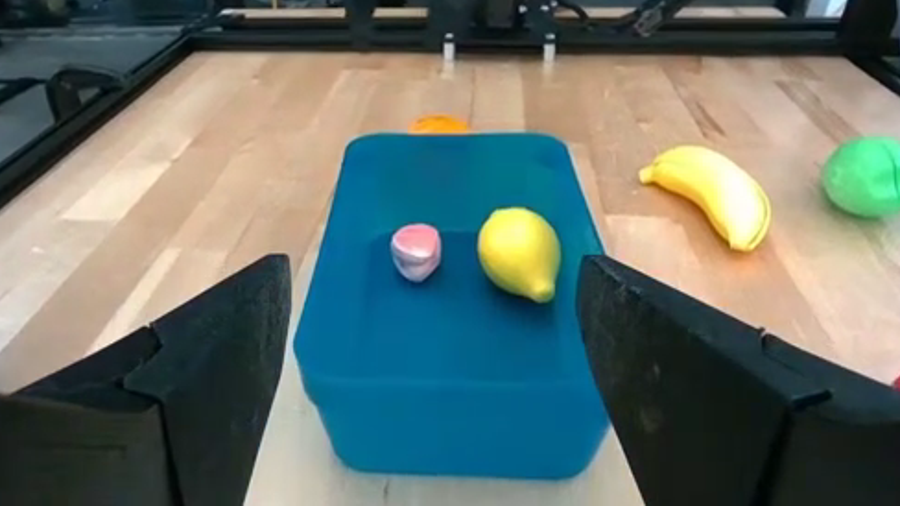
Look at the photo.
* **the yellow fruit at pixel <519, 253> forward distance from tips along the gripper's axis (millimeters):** 181
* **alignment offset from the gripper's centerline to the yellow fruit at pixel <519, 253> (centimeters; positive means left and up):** [-5.9, -8.5]
